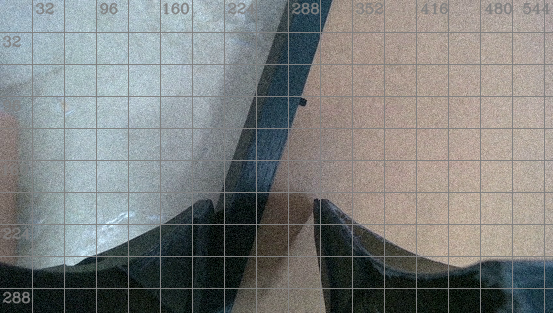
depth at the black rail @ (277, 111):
14.0 centimetres
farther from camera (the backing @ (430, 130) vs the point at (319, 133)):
The backing @ (430, 130)
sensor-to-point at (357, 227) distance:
10.2 centimetres
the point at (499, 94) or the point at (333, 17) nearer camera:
The point at (333, 17)
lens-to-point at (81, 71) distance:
13.5 centimetres
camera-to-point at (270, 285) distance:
15.4 centimetres
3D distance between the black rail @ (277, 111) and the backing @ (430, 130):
12.0 centimetres
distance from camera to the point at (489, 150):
22.0 centimetres
